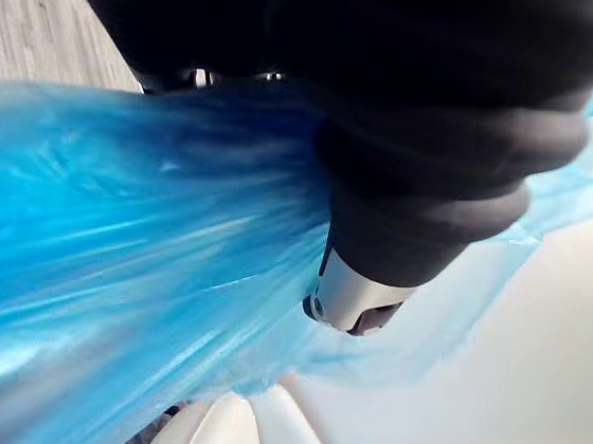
Depth order question: does point column 4, row 384 come after point column 81, row 222 going away from the camera? Format: JSON
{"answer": true}
Let me know the depth of point column 51, row 239. I need it in cm. Round it. Format: JSON
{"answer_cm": 8}
Work out how far point column 81, row 222 is from point column 380, row 274. I need it in cm. Round it. Format: JSON
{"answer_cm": 8}
What's the depth to point column 435, row 207? I need it in cm. Round it. Format: JSON
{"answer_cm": 7}
